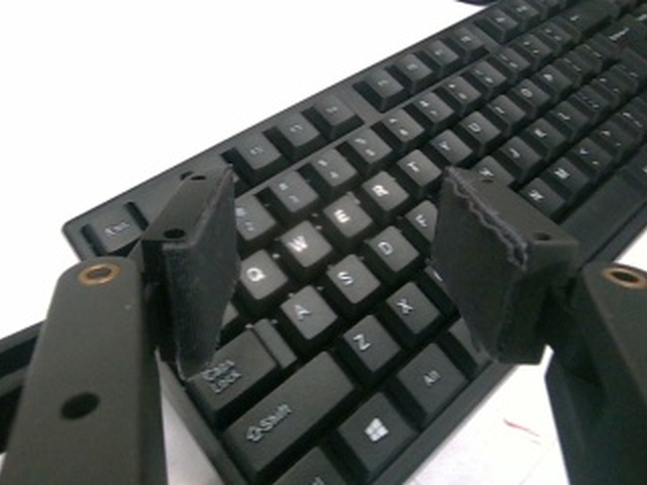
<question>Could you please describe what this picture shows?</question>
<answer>A black computer keyboard lies on a white surface, seen between the two dark fingers of a gripper.</answer>
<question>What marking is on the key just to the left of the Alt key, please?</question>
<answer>A white Windows logo</answer>
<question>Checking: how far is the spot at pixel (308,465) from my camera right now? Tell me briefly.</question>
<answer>Roughly 4.6 inches from the viewpoint.</answer>
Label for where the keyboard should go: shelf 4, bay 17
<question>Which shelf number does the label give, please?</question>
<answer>Shelf 4</answer>
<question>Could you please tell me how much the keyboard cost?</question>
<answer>I can't tell the keyboard's price from a photo.</answer>
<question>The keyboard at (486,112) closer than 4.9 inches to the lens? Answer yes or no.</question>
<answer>no</answer>
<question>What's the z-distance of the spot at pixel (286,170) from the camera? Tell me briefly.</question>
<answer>6.4 inches, roughly.</answer>
